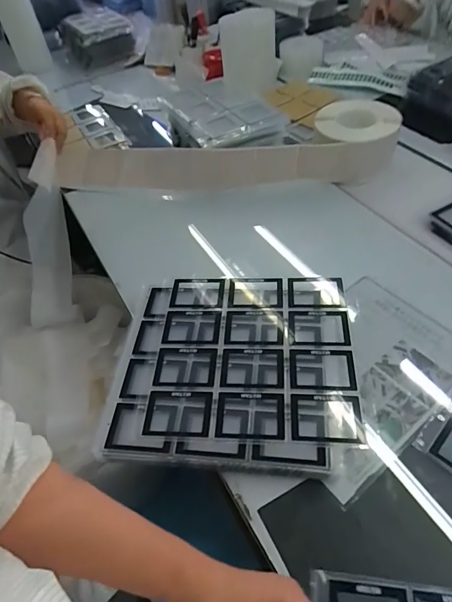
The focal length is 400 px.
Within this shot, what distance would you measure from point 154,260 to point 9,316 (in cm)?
40.2

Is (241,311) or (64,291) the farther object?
(64,291)

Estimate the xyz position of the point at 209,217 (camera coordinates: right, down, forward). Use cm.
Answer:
(-4.0, -19.7, 94.8)

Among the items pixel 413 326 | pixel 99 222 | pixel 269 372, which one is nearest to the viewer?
pixel 269 372

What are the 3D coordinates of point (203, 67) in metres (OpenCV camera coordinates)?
(-0.062, -0.651, 1.117)

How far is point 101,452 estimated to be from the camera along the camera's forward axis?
0.500 m

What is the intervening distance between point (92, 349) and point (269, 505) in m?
0.705

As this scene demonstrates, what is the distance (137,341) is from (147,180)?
1.828ft

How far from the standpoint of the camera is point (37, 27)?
5.541 ft

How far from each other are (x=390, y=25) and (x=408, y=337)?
45.88 inches

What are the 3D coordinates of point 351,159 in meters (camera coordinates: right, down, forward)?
(0.257, -0.289, 0.817)

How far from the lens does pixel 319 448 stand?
47.1 centimetres

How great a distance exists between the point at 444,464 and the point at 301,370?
0.198 metres

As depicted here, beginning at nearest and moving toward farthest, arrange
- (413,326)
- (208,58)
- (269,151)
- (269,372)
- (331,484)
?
(331,484), (269,372), (413,326), (269,151), (208,58)

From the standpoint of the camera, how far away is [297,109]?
3.416ft

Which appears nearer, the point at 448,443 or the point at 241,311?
the point at 448,443

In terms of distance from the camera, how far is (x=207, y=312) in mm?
620

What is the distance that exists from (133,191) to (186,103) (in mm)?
248

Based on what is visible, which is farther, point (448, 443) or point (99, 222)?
point (99, 222)

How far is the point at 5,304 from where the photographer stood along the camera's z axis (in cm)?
103.2

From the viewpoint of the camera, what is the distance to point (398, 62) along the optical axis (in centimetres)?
108.5

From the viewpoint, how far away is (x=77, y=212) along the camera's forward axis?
96.4 centimetres

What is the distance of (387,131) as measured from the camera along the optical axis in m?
0.794
